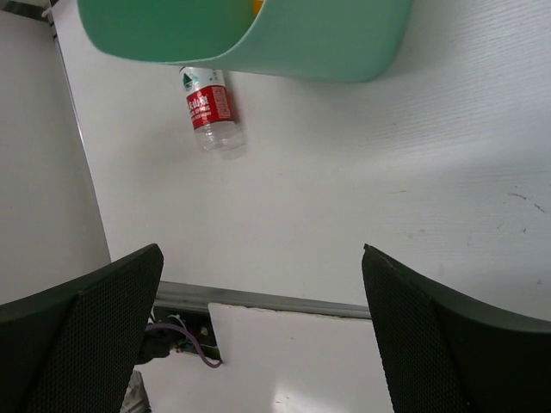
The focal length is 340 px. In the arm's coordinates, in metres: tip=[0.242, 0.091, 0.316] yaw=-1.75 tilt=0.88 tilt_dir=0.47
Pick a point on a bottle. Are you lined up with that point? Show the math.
Bottle: at (211, 111)
Where the gripper would land, going straight down: (424, 179)
Gap right in the image ≈ -0.289 m
Gap up in the image ≈ 0.081 m
Image right, in the arm's axes = (cos(yaw), sin(yaw)) = (cos(-1.75), sin(-1.75)) = (-0.178, -0.984)
Image up, in the arm's axes = (-sin(yaw), cos(yaw)) = (0.984, -0.178)
Move = gap right × image right + gap up × image up = -0.289 × (-0.178, -0.984) + 0.081 × (0.984, -0.178) = (0.131, 0.270) m
New position = tip + move = (0.242, 0.091) + (0.131, 0.270) = (0.373, 0.361) m
Distance to move = √(0.131² + 0.270²) = 0.300 m
Lined up (within 0.02 m)? 0.300 ≥ 0.02, so no
